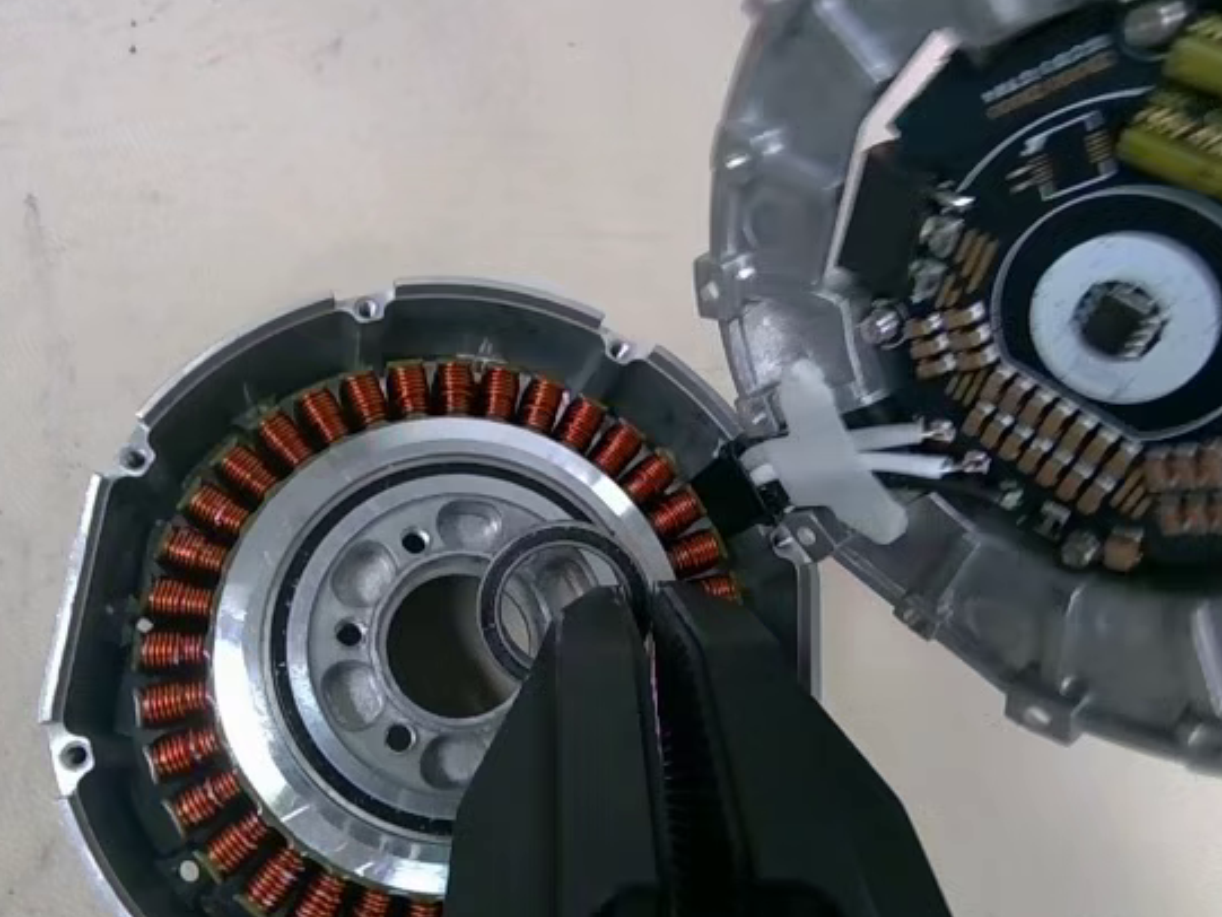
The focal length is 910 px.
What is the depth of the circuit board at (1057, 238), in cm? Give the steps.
True span ≈ 5.2 cm
Opposite edges: (1057, 23), (1057, 545)
Span in the image = 545 − 23 = 522 px
Distance = focal length × true span / span in the image = 910 × 5.2 / 522 = 9.1 cm
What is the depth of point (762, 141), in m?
0.102
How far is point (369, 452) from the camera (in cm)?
11.8
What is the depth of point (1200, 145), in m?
0.077
